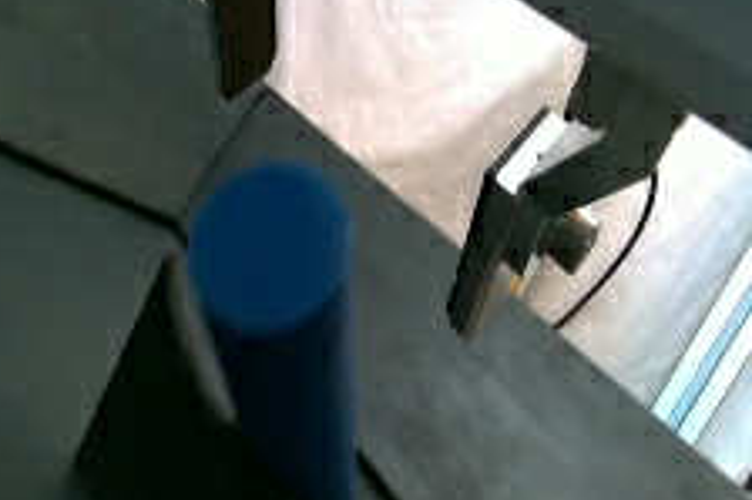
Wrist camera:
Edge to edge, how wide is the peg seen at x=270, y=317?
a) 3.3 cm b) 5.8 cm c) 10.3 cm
a
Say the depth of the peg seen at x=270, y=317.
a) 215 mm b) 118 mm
b
